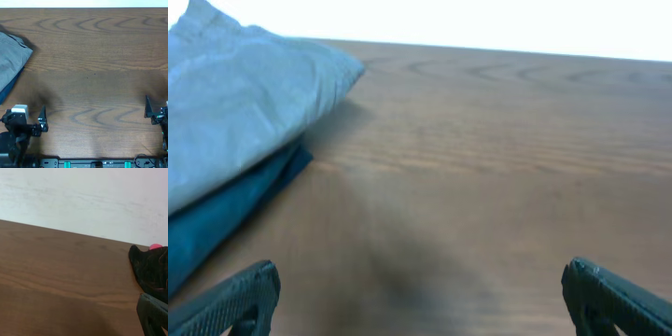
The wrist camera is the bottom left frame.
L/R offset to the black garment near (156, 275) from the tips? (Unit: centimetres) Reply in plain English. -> It's 25.4 centimeters to the right.
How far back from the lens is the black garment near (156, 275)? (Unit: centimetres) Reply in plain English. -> The camera is 40.3 centimeters from the black garment near (156, 275).
